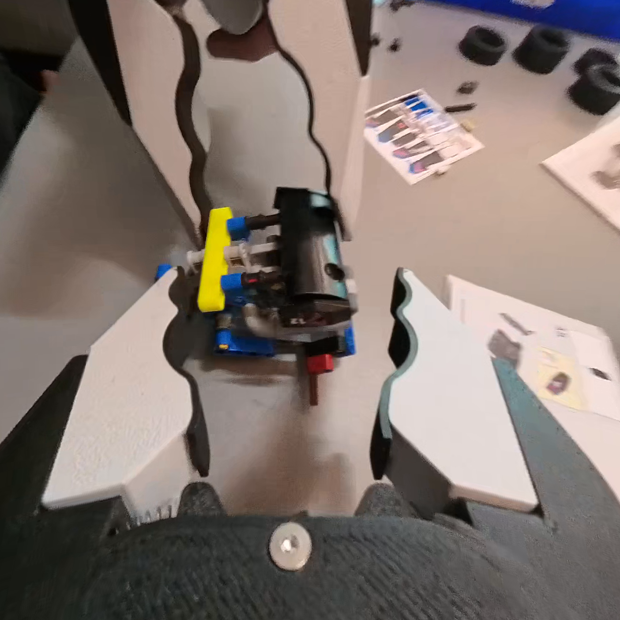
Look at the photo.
Which has the lower depth value, the point at (178, 35) or the point at (484, 498)?
1) the point at (484, 498)
2) the point at (178, 35)
-> 1
I want to know how far the point at (250, 287) is from the camera.
1) 13.5 cm
2) 4.0 cm
3) 9.0 cm
4) 6.0 cm
-> 1
Based on this photo, what's the distance between the point at (362, 111) and the point at (250, 287)?
1) 14.8 cm
2) 52.2 cm
3) 27.8 cm
4) 7.9 cm
-> 4
What's the camera-distance offset of the point at (365, 468) beyond the point at (500, 451)?
1) 11.3 cm
2) 18.8 cm
3) 31.3 cm
-> 1
Distance, the point at (500, 451) to the point at (530, 119)?
1) 18.1 cm
2) 36.1 cm
-> 2
